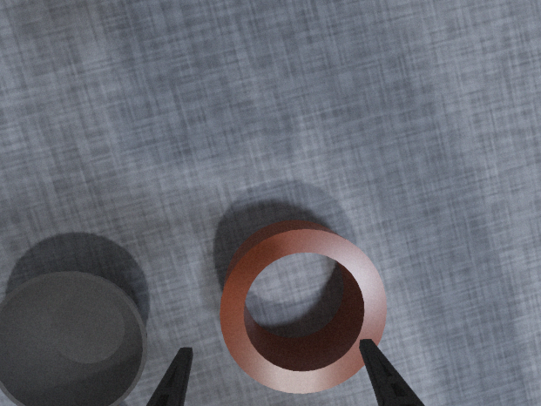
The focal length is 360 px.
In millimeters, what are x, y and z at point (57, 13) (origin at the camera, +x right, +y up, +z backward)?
(-145, 129, -247)

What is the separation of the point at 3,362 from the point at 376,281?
0.24 meters

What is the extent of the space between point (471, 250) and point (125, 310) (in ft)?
0.86

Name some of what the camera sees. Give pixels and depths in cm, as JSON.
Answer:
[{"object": "bowl", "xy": [68, 344], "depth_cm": 25.9}]

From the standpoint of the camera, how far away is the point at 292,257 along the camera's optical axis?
10.66 inches

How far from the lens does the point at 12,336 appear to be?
24.1cm

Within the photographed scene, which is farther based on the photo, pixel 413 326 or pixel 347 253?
pixel 413 326

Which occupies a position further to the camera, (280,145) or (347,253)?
(280,145)

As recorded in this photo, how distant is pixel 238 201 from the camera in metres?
0.27

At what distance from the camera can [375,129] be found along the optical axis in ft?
0.88

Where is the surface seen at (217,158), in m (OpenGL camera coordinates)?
(-0.038, 0.032, -0.262)

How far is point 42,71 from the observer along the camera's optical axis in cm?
24.9

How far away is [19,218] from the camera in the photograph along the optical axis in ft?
0.84

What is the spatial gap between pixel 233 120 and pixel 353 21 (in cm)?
11.3

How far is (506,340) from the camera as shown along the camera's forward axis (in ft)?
0.95

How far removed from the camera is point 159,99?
0.839 ft

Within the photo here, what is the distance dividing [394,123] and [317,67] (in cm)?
7.0

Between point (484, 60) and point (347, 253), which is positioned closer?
point (347, 253)
